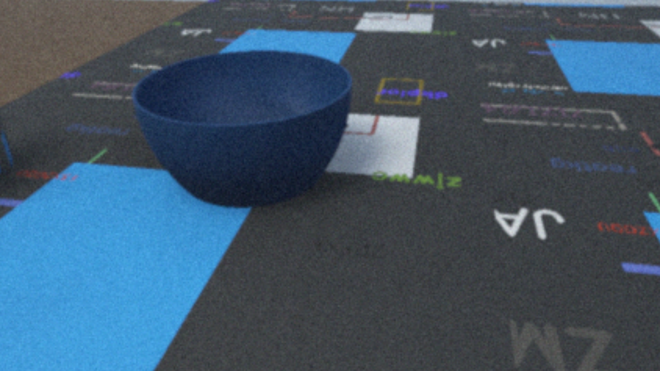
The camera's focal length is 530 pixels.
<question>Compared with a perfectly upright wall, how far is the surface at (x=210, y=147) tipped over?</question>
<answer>6°</answer>
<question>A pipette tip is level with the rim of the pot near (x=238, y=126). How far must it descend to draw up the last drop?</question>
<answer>4.6 cm</answer>
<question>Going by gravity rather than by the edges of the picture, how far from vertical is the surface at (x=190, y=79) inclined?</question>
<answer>6°</answer>
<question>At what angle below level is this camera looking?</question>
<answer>31°</answer>
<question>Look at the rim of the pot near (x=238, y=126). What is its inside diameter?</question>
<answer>10.8 cm</answer>
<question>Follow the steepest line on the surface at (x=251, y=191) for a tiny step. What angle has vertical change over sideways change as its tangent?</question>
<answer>64°</answer>
